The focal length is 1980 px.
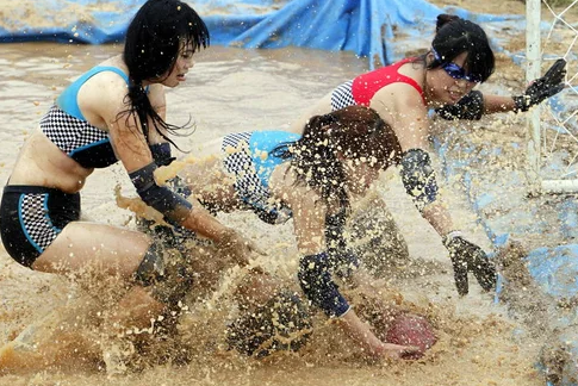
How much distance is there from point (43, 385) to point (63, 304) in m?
0.94

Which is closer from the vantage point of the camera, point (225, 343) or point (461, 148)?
point (225, 343)

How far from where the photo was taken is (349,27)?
60.3ft

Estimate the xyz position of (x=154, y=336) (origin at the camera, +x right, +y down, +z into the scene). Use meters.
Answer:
(-0.53, 0.57, 7.85)

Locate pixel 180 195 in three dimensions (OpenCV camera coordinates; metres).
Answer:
(-0.42, 0.01, 7.65)

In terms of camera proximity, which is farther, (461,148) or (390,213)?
(461,148)

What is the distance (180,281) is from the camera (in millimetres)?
7918

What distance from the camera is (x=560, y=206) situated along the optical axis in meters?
10.6

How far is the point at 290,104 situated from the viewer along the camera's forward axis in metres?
14.8

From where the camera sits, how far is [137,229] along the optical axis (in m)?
8.59

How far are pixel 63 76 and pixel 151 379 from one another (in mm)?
8880

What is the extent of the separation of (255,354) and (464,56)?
4.94 feet

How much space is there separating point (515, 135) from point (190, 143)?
83.2 inches

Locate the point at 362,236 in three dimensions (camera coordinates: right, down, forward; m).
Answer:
(0.37, 0.22, 9.86)

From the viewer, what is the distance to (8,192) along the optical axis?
774cm

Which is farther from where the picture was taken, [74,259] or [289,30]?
[289,30]

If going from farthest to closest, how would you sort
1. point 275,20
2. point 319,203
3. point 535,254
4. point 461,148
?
point 275,20 > point 461,148 > point 535,254 > point 319,203

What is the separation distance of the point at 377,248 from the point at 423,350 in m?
2.04

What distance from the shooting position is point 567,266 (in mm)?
8987

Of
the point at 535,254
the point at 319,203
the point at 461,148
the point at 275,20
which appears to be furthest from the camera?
the point at 275,20

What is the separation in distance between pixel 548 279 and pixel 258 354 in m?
1.68

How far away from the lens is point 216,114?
1434 cm

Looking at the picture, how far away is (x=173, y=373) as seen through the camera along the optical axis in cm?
770
